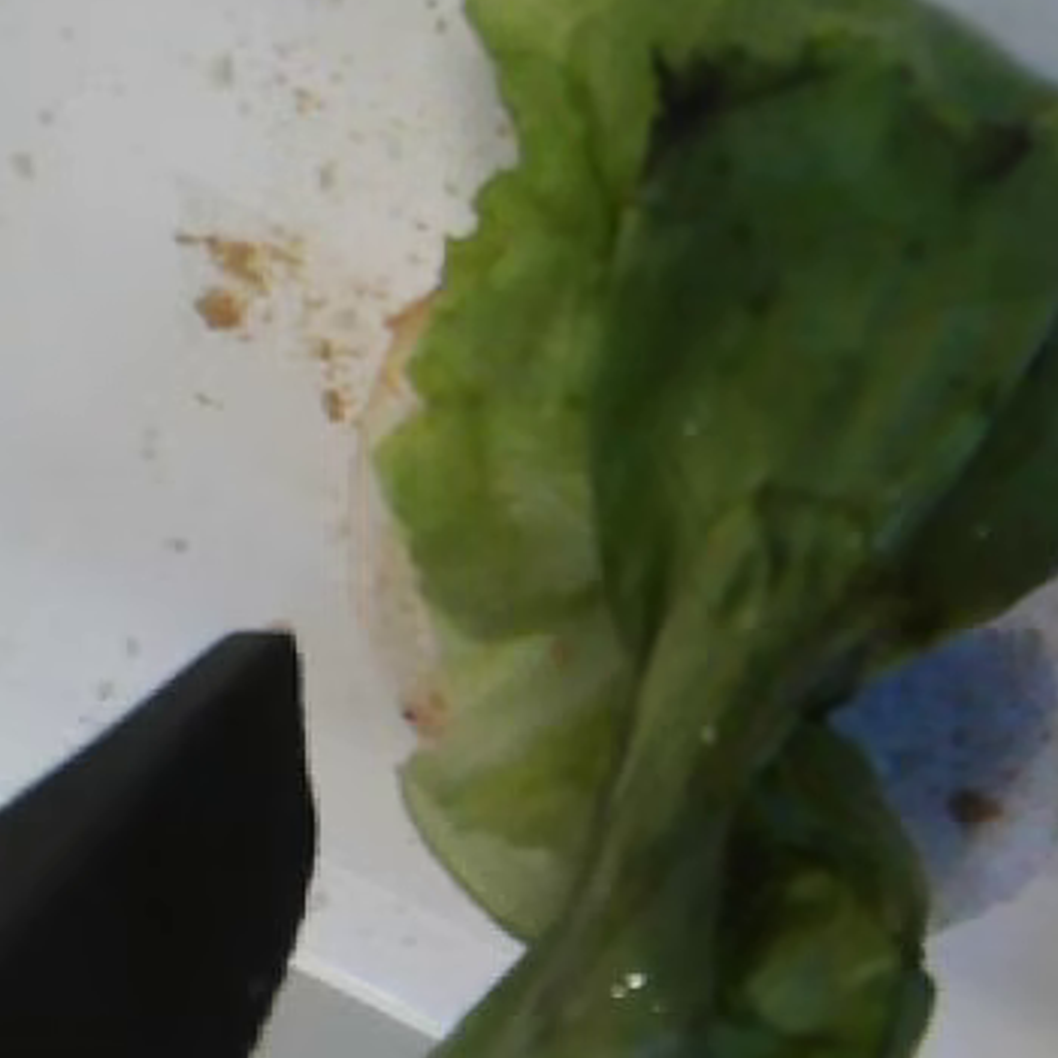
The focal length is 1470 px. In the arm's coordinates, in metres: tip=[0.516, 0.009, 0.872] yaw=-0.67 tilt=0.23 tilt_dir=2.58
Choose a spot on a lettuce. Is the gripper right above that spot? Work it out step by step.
Lettuce: pixel (769, 539)
Where the gripper would land: (713, 749)
Offset right in the image ~ 0.005 m
Offset up in the image ~ 0.022 m
Image right, in the arm's axes = (cos(yaw), sin(yaw)) = (cos(-0.67), sin(-0.67)) = (0.784, -0.621)
Image up, in the arm's axes = (-sin(yaw), cos(yaw)) = (0.621, 0.784)
Move = offset right * image right + offset up * image up = 0.005 * (0.784, -0.621) + 0.022 * (0.621, 0.784) = (0.018, 0.014) m
New position = tip + move = (0.516, 0.009) + (0.018, 0.014) = (0.534, 0.023) m
Length of the move = sqrt(0.018**2 + 0.014**2) = 0.023 m
Lined up (within 0.02 m)? 0.023 >= 0.02, so no
